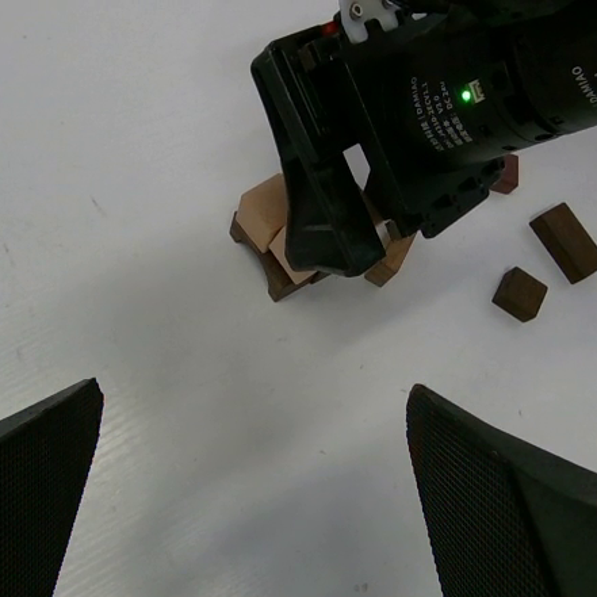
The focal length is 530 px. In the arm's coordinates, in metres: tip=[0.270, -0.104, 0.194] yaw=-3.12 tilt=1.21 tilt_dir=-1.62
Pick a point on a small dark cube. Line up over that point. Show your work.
Small dark cube: pixel (521, 294)
Where the gripper would land: (209, 452)
Error right in the image ≈ 0.222 m
Error up in the image ≈ 0.118 m
Image right, in the arm's axes = (cos(yaw), sin(yaw)) = (cos(-3.12), sin(-3.12)) = (-1.000, -0.022)
Image up, in the arm's axes = (-sin(yaw), cos(yaw)) = (0.022, -1.000)
Move = error right × image right + error up × image up = 0.222 × (-1.000, -0.022) + 0.118 × (0.022, -1.000) = (-0.219, -0.123) m
Goal = tip + move = (0.270, -0.104) + (-0.219, -0.123) = (0.051, -0.227) m
Length of the move = √((-0.219)² + (-0.123)²) = 0.251 m
Lined up before moving (within 0.02 m)? 0.251 ≥ 0.02, so no
